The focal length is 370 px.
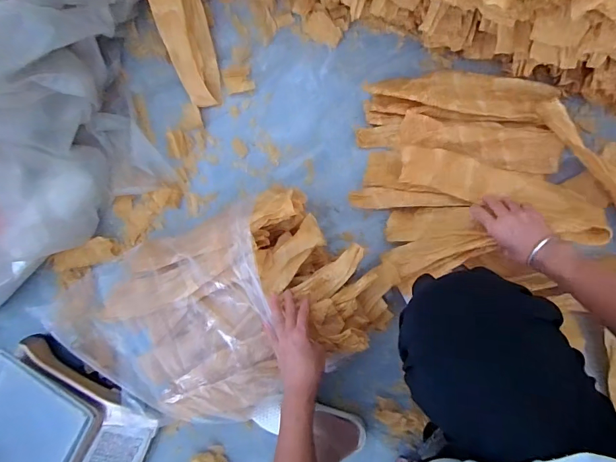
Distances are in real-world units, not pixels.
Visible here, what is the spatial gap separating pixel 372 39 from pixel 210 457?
2.903 ft

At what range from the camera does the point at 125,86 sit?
791 millimetres

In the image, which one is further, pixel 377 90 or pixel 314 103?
pixel 314 103

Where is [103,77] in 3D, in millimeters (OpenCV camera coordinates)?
(-391, -295, 736)

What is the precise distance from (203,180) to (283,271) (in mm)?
289

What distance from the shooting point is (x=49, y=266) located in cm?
81.2

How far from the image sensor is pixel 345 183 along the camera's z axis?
0.710 m

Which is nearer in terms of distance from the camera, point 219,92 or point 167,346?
point 167,346

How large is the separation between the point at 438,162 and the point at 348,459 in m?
0.572

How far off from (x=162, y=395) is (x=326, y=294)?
1.161 feet

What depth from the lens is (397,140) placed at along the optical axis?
2.187ft

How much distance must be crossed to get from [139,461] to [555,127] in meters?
0.993

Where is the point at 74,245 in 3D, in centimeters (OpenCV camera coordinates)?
(-49.0, 3.1, 81.3)

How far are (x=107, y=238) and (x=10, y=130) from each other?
24.4cm

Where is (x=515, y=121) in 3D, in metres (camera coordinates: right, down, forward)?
(0.347, -0.182, 0.593)

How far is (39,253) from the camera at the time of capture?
74.1 cm

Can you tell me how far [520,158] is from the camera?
608 mm

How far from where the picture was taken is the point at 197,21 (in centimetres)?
72.7

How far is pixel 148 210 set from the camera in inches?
31.11

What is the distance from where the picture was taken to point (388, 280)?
0.628 meters
